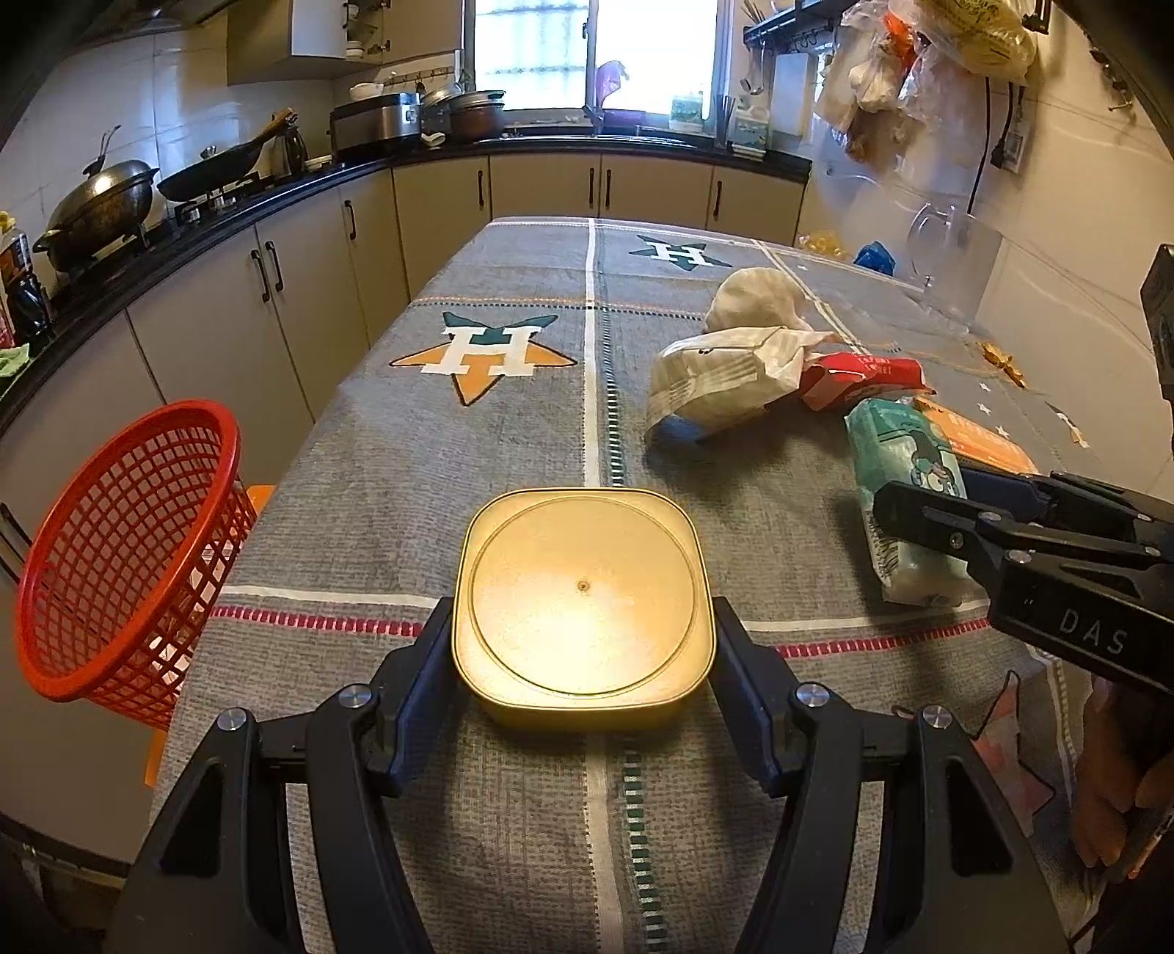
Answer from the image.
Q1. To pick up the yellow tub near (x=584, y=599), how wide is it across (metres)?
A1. Just about 0.062 metres.

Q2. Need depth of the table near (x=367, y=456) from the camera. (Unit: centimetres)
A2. 17.9 centimetres, roughly.

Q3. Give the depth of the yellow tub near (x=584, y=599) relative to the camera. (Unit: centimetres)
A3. Close to 10.5 centimetres.

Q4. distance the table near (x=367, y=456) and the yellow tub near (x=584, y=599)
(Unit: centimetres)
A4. Close to 12.6 centimetres.

